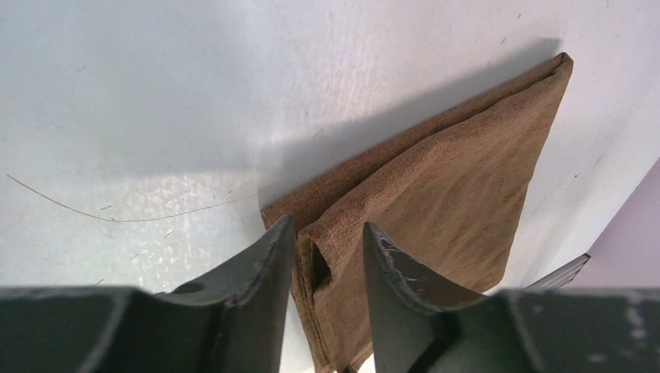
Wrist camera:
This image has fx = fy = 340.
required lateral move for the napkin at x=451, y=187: right
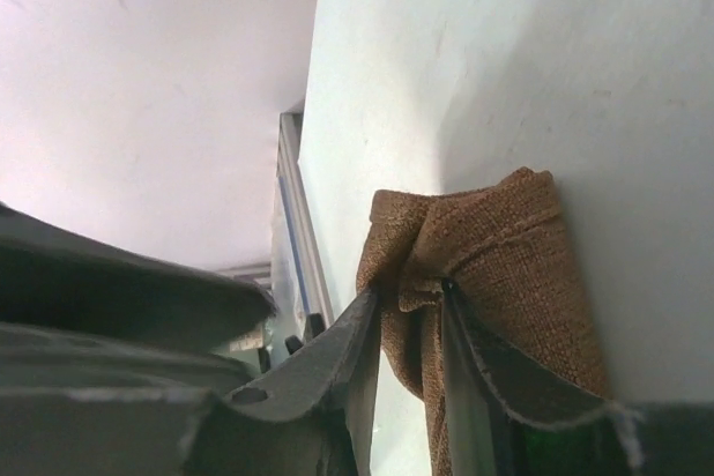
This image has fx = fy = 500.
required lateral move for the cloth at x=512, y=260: right
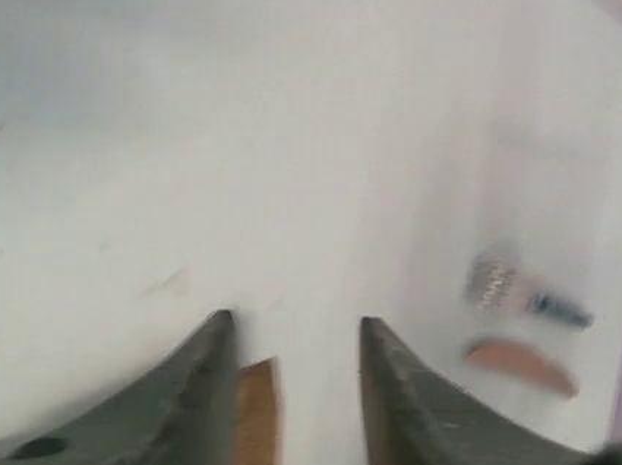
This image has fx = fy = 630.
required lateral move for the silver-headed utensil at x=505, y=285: right
